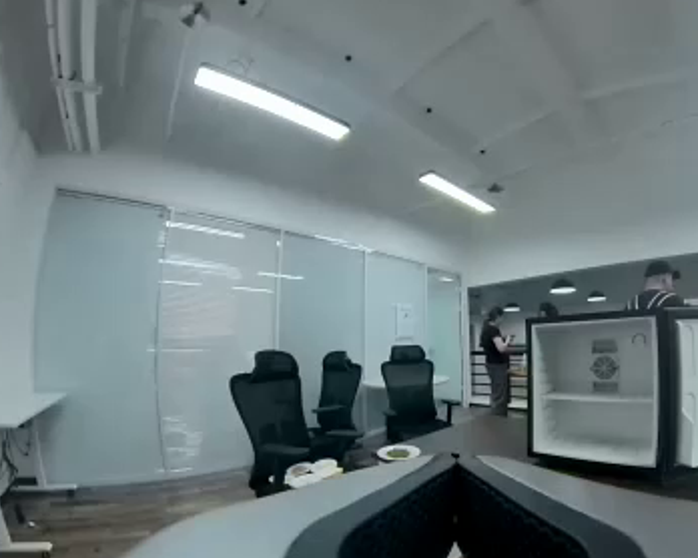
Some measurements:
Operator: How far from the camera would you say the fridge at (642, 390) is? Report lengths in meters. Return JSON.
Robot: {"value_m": 0.63}
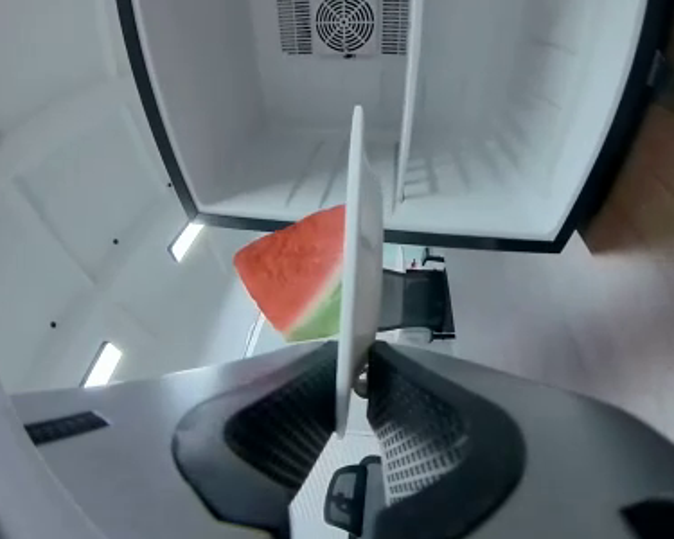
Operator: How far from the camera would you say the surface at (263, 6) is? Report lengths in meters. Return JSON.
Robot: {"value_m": 0.27}
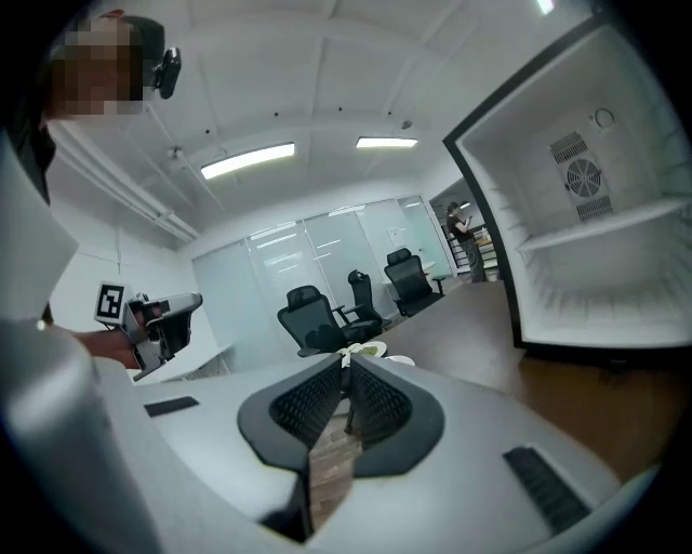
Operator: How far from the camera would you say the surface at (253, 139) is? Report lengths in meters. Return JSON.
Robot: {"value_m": 1.95}
